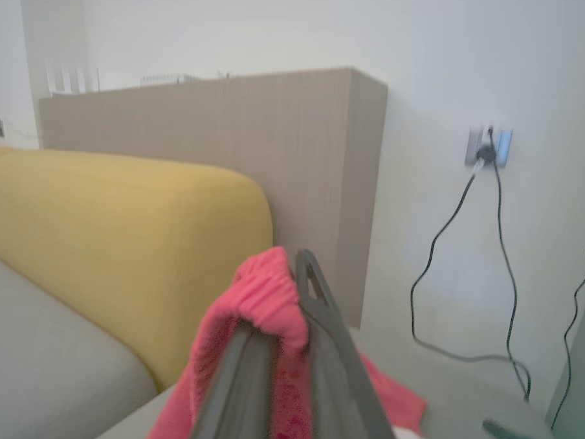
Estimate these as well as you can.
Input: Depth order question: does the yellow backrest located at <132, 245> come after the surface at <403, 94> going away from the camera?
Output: no
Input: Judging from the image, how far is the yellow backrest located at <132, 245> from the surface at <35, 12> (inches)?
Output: Roughly 58.2 in in a straight line.
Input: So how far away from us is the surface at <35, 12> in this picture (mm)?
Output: The surface at <35, 12> sits about 1352 mm away.
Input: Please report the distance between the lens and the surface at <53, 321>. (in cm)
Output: 64.8 cm.
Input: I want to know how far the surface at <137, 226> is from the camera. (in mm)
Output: 590 mm or so.
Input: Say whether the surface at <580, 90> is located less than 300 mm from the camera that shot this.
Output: no
